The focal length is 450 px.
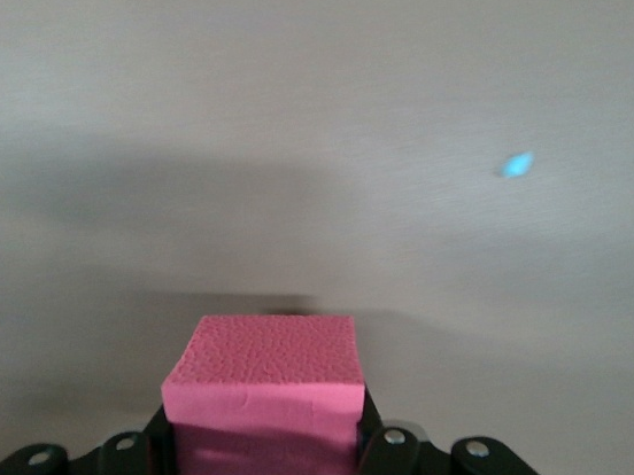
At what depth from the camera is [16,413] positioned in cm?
21.7

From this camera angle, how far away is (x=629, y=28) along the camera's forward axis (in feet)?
0.667

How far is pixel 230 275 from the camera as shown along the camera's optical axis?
0.697 ft

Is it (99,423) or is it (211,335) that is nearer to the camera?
(211,335)

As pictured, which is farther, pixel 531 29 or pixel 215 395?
pixel 531 29

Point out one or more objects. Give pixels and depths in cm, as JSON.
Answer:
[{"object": "pinkish-red block", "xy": [265, 396], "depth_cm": 12.1}]

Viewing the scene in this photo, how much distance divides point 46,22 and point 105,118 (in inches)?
1.99

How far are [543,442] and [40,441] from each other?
0.255 metres

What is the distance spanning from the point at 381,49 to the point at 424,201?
0.072m

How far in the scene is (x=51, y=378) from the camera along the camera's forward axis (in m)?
0.216

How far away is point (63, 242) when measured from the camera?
8.21 inches

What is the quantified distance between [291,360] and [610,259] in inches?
6.74

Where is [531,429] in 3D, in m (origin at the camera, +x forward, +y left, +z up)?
(0.225, -0.107, -0.096)

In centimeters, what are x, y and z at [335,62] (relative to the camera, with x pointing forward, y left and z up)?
(20.2, -0.9, 8.0)

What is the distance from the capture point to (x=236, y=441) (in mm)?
123

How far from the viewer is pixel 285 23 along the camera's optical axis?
7.86 inches

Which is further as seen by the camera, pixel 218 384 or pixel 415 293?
pixel 415 293

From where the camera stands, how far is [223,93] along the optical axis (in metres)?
0.202
